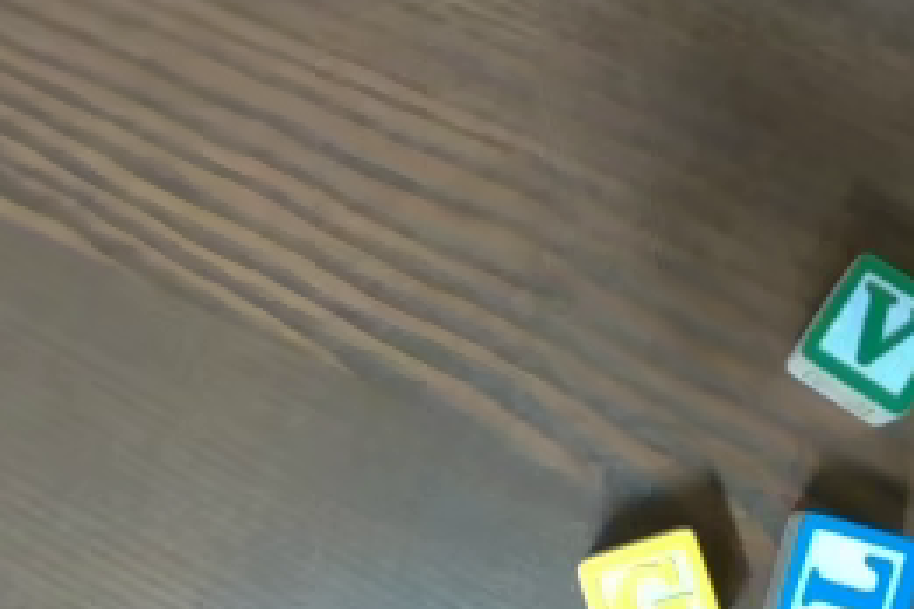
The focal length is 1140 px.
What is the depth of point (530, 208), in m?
0.314
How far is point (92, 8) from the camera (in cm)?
32.9
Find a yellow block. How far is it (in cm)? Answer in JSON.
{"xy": [646, 579], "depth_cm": 27.6}
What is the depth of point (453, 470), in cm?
31.2
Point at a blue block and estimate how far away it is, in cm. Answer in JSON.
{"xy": [845, 579], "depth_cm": 27.1}
